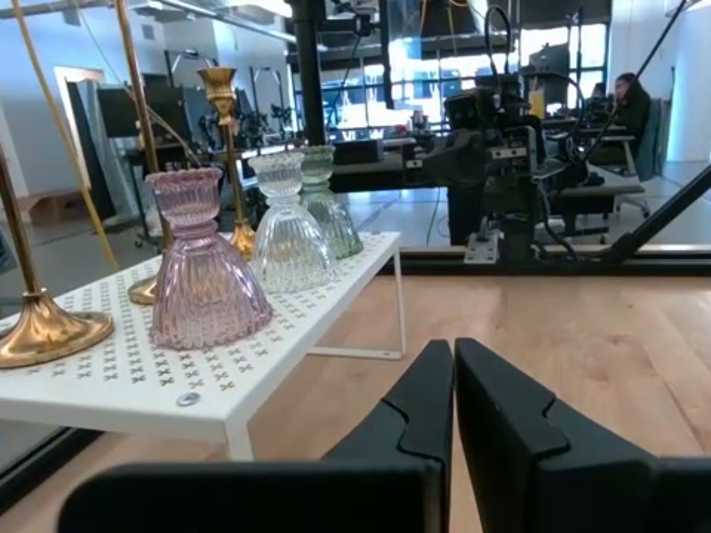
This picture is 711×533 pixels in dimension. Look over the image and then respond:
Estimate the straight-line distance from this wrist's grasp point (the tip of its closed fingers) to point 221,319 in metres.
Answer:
0.183

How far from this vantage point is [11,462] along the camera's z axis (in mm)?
393

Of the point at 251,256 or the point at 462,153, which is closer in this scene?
the point at 251,256

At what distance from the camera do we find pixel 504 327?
0.557 meters

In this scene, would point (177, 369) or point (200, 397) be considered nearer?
point (200, 397)

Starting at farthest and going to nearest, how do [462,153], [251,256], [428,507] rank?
[462,153], [251,256], [428,507]

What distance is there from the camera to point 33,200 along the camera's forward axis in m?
5.290

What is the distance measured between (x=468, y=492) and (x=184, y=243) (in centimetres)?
24.4

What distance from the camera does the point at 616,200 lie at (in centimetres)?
105.8

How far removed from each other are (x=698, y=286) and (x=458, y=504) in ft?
1.700

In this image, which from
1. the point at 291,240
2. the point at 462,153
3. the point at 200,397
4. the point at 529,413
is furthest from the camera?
the point at 462,153

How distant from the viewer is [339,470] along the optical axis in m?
0.035

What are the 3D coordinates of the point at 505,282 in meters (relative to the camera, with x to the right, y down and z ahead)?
(0.227, 0.023, 0.705)

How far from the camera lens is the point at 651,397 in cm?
39.4

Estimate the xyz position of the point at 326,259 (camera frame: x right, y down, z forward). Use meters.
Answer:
(-0.021, -0.005, 0.363)

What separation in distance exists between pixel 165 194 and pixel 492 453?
0.232 meters

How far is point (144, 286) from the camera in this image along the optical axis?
35.9 centimetres

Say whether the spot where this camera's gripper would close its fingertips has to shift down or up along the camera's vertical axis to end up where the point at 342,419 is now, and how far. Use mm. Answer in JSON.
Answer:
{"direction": "down", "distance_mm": 114}

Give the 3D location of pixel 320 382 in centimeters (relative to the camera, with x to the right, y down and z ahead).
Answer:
(-3.4, 11.7, 48.7)

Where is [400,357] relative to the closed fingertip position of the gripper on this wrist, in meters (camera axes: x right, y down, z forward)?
(0.029, 0.078, 0.406)

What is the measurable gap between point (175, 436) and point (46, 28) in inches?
234.05

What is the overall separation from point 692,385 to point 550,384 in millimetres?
126

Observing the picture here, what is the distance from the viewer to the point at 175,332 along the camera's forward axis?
0.263 metres

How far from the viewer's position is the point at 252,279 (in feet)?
0.956

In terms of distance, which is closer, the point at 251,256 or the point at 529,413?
the point at 529,413

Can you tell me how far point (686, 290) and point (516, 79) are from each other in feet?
1.201

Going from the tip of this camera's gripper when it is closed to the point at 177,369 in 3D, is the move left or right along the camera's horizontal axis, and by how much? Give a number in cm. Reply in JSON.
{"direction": "left", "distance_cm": 10.8}
